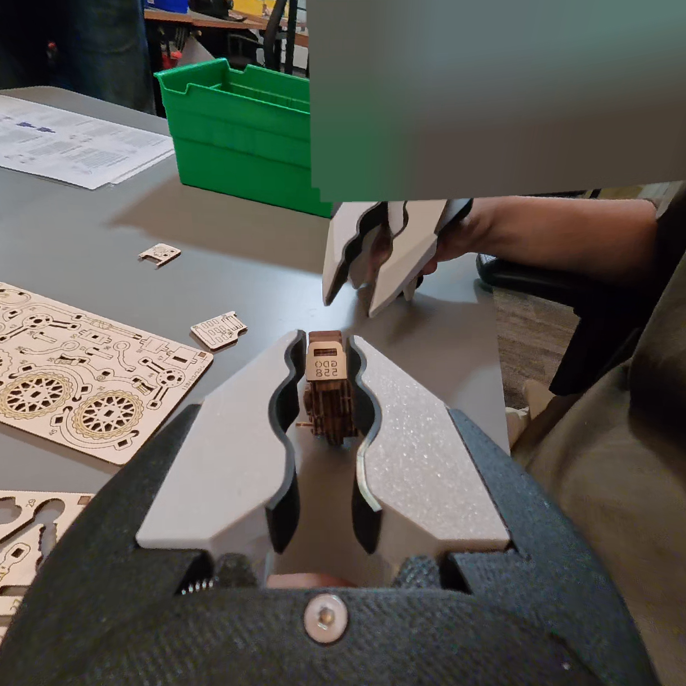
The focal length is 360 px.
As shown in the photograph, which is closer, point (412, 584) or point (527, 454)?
point (412, 584)

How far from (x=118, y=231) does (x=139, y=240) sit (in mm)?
24

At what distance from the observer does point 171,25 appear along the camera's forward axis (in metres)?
2.39

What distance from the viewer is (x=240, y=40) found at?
10.388 feet

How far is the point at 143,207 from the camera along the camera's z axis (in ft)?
1.25

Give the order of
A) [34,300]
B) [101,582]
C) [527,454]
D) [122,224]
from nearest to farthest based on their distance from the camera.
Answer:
[101,582] → [34,300] → [527,454] → [122,224]

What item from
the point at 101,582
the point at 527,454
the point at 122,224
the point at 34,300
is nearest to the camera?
the point at 101,582

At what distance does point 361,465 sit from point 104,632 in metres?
0.05

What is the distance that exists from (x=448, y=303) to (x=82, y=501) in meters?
0.32

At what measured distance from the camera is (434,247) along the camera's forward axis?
0.23 m

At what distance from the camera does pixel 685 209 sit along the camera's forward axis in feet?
1.05

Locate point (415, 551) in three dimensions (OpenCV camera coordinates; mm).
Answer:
(13, 39, 64)

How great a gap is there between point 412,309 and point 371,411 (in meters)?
0.25

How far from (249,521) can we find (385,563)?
0.427 feet

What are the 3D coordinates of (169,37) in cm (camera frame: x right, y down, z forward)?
(-107.6, -187.2, 238.0)

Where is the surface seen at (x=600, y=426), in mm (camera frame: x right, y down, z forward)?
(173, 57, 244)

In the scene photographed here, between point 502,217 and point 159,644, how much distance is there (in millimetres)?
385

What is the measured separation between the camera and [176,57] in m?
2.81

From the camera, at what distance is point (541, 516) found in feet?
0.22

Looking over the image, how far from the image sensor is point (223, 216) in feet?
1.32

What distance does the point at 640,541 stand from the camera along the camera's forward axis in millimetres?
173
